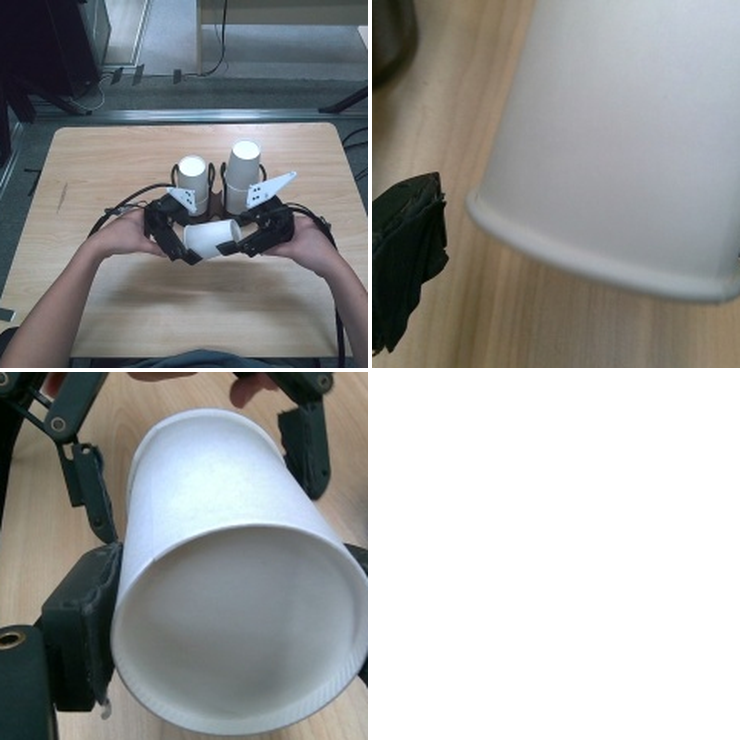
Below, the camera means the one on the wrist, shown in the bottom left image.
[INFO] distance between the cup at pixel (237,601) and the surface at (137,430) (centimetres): 31.2
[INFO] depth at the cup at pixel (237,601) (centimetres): 7.0
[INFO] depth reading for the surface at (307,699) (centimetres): 7.8
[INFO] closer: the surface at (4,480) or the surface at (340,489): surface at (340,489)
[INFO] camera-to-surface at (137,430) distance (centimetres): 34.8
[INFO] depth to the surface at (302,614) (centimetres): 7.2
